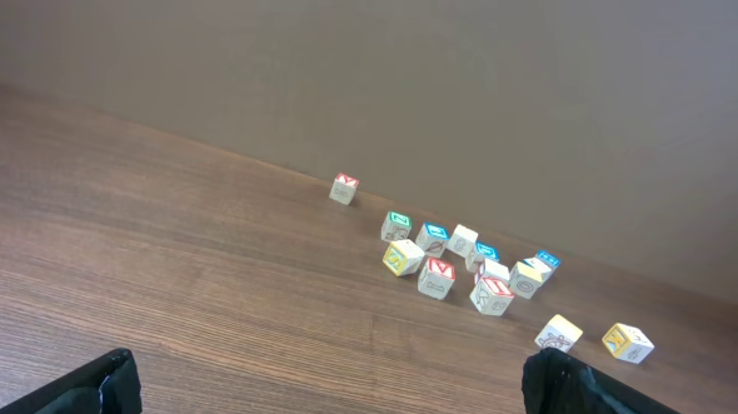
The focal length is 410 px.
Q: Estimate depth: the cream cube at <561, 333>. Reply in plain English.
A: It's roughly 413 mm from the lens.
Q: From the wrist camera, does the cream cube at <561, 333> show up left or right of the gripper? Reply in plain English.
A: Right, as far as I can tell.
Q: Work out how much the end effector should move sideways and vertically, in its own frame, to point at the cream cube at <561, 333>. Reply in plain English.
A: It's 227 mm to the right and 208 mm down in the gripper's frame.
